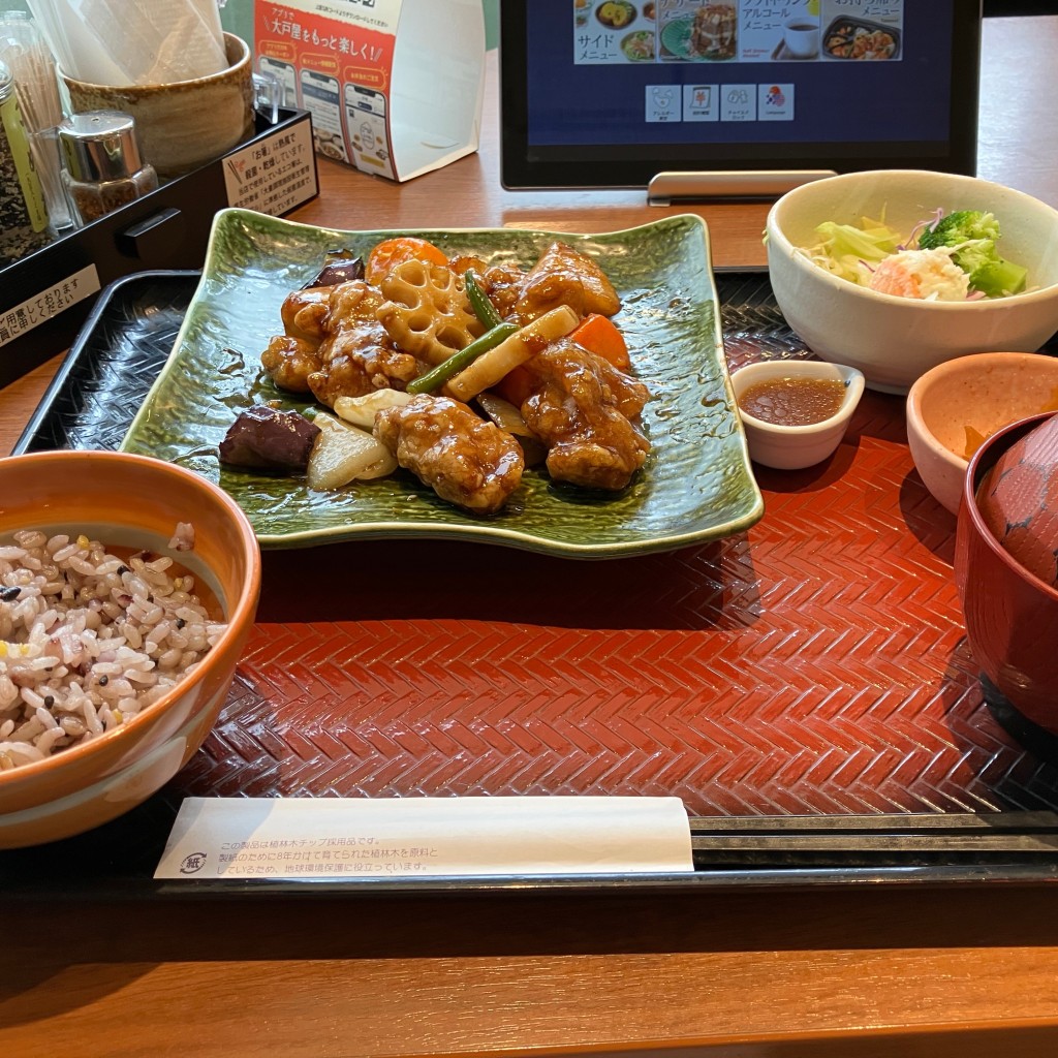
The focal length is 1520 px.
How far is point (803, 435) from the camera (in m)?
0.575
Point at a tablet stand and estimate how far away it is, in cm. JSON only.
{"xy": [729, 184], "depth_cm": 78.9}
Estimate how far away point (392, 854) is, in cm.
45.1
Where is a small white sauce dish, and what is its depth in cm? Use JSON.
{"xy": [798, 436], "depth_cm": 57.5}
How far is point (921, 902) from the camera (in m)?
0.452
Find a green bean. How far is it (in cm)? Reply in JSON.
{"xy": [461, 359], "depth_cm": 59.9}
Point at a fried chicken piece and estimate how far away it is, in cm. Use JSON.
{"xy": [586, 416], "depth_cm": 56.7}
